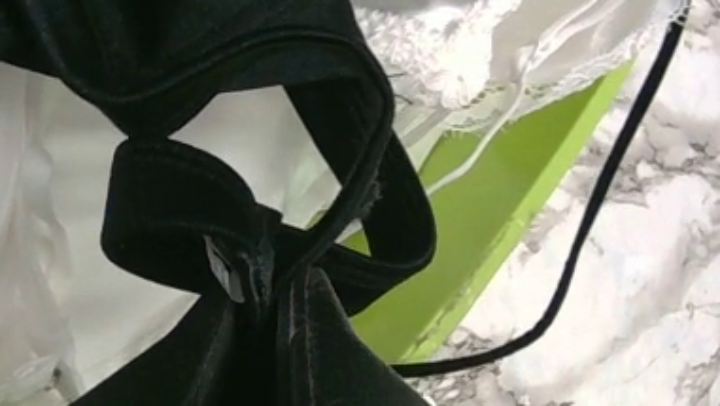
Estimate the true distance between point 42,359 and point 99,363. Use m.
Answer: 0.019 m
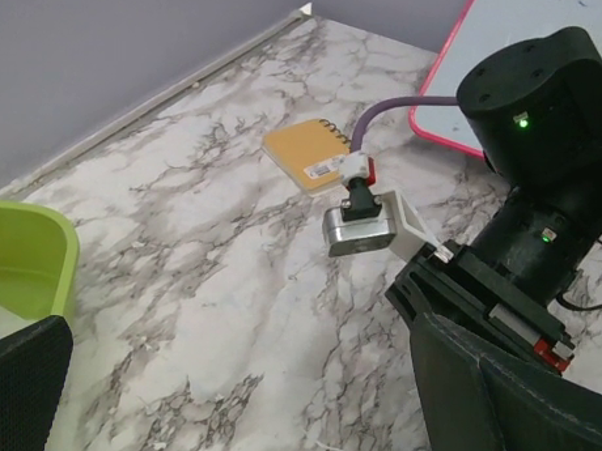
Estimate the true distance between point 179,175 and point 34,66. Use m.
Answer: 0.184 m
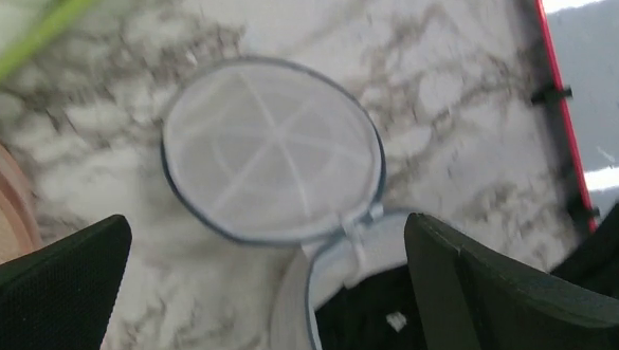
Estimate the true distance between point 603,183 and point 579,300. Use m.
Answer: 0.563 m
